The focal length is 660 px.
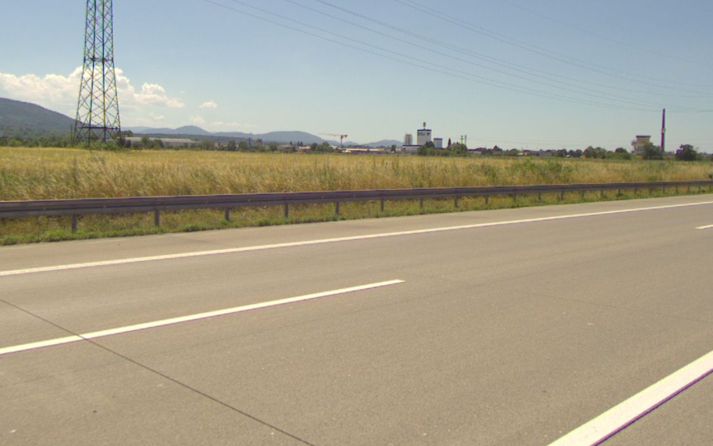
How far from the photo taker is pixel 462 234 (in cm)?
1436

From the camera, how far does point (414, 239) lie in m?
13.2

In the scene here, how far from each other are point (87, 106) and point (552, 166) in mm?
52105

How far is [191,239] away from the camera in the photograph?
1250 cm

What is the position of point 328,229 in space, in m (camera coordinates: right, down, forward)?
(-0.66, 0.13, 14.94)

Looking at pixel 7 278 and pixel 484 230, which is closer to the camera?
pixel 7 278

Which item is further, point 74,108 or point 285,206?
point 74,108

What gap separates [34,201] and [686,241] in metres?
12.7

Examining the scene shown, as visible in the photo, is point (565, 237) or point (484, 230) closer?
point (565, 237)

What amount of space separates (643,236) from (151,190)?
11.7 m

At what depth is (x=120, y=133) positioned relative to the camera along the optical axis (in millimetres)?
68176

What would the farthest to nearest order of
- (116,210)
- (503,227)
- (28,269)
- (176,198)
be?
1. (503,227)
2. (176,198)
3. (116,210)
4. (28,269)

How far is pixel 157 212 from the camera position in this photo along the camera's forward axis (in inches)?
568

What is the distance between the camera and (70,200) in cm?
1278

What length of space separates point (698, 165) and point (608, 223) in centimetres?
3789

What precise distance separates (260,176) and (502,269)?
12601 mm

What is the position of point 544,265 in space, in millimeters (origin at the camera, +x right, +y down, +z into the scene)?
(2679, 576, 10195)

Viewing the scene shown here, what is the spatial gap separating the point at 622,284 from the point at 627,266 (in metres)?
1.60

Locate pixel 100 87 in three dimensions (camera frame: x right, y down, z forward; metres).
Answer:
(-27.14, -13.74, 66.39)

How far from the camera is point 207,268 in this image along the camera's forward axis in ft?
29.8

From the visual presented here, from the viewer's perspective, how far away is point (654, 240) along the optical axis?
1384 centimetres

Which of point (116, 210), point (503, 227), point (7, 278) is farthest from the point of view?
point (503, 227)

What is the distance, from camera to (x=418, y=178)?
26599 millimetres
